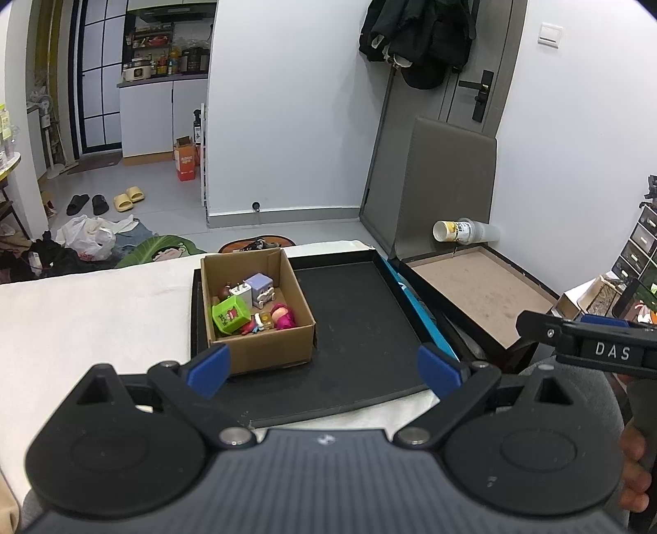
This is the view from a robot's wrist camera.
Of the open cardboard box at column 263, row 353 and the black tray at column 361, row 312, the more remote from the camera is the black tray.
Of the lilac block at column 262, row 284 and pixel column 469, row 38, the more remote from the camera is pixel column 469, row 38.
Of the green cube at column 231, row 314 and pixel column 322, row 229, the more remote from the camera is pixel column 322, row 229.
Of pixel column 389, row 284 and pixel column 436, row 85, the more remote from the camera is pixel column 436, row 85.
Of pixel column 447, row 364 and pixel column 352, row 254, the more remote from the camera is pixel column 352, row 254.
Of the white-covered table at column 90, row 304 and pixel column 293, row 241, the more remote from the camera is pixel column 293, row 241.
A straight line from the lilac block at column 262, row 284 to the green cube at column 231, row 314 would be 0.096 meters long.
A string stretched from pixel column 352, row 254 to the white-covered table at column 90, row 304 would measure 0.619 meters.
